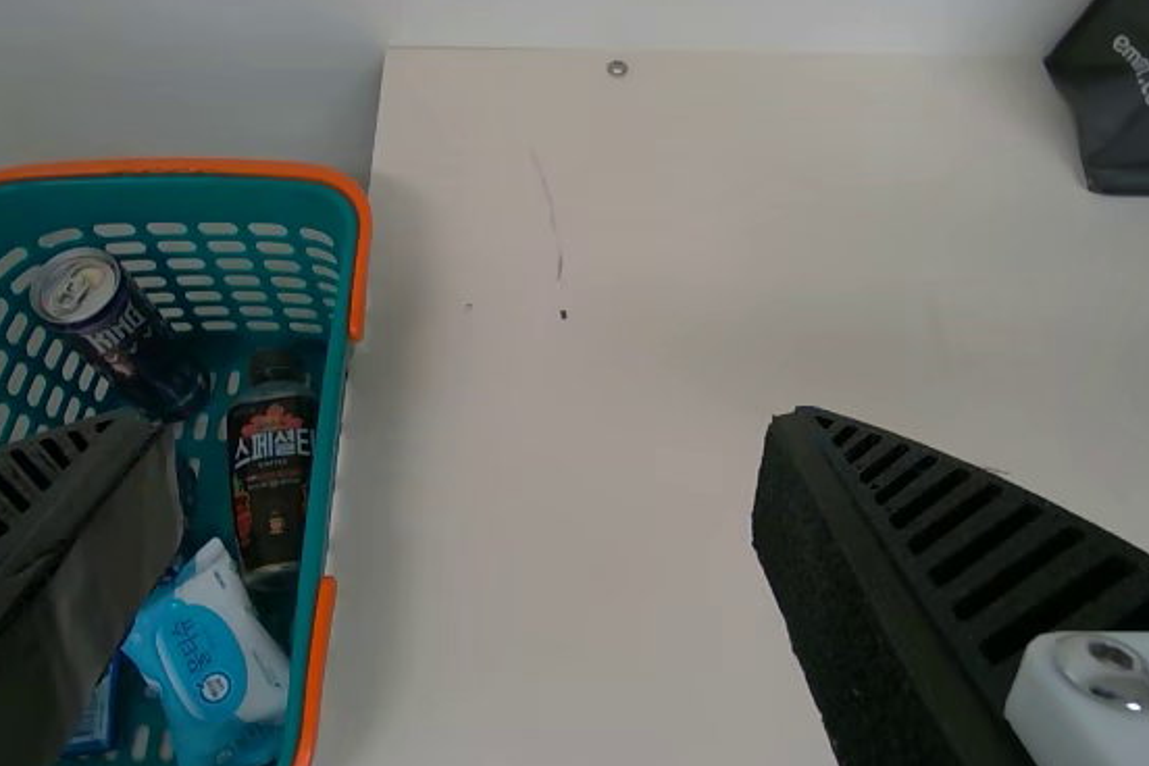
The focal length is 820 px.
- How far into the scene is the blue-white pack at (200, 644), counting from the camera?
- 0.490 m.
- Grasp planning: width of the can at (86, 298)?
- 0.052 m.
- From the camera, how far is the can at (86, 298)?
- 0.487 m.
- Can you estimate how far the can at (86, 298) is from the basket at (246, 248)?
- 0.104 m.
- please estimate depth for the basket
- 0.545 m.
